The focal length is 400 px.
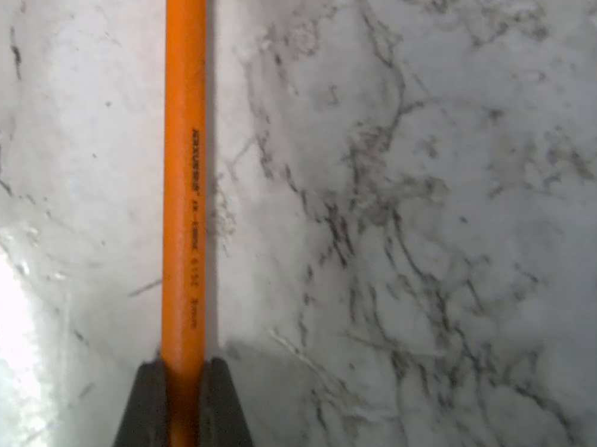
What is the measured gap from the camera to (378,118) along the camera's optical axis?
4.54 inches

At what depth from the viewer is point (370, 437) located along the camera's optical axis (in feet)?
0.376

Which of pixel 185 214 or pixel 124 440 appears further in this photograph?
pixel 185 214

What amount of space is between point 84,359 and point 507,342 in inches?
4.19

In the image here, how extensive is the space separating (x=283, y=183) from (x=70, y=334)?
0.212 ft

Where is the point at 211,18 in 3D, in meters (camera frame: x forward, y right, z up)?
(0.101, -0.023, 0.052)

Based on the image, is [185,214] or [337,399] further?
[337,399]

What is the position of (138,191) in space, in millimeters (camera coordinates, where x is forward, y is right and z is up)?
(96, -41, 7)

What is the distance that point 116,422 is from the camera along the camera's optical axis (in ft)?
0.315

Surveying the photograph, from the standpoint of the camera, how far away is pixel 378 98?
115mm

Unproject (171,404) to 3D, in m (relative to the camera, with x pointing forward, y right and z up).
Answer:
(0.092, -0.029, -0.038)

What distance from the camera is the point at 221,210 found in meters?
0.103

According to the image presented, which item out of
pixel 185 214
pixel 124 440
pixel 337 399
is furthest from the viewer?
pixel 337 399

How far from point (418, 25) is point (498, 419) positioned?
0.096m

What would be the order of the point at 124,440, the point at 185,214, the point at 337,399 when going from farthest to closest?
the point at 337,399
the point at 185,214
the point at 124,440

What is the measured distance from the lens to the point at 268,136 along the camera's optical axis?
10.6cm

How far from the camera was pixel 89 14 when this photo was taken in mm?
91

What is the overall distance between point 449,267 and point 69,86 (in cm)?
10.8

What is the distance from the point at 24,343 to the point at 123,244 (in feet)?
0.109

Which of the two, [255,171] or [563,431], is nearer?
[255,171]

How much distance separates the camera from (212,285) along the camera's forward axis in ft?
0.337

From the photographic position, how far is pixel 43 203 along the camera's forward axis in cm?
8.9

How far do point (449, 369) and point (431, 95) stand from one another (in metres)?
0.066
